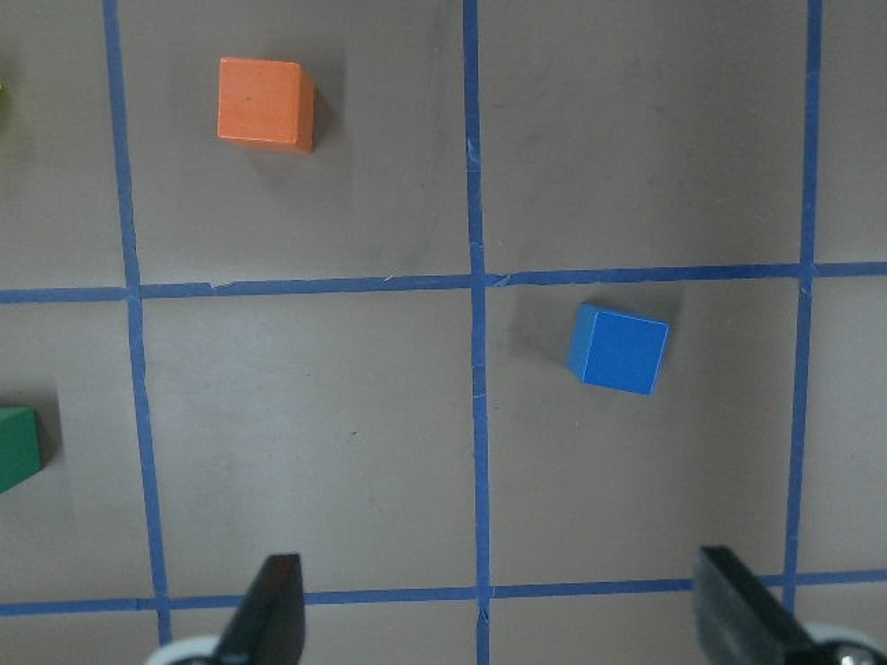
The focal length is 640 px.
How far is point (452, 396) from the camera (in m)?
0.472
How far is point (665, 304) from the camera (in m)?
0.465
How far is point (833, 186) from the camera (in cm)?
45.5
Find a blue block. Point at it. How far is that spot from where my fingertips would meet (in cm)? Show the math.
Where the fingertips would meet: at (493, 564), depth ≈ 16.0 cm
Blue block: at (617, 349), depth ≈ 41.9 cm
Ahead = object depth − fingertip depth = 41.9 − 16.0 = 25.9 cm
Right of the fingertips ≈ 9.9 cm
Down from the fingertips ≈ -4.6 cm
Distance = √(ahead² + right² + down²) = √(25.9² + 9.9² + (-4.6)²) = 28.1 cm
